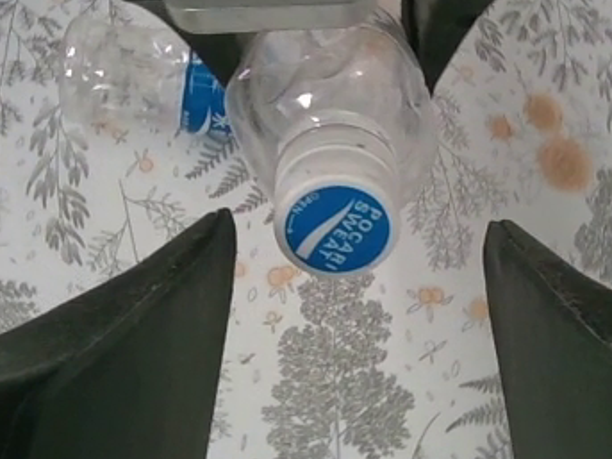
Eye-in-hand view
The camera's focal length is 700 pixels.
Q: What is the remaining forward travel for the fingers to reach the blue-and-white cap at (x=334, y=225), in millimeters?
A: About 8 mm.
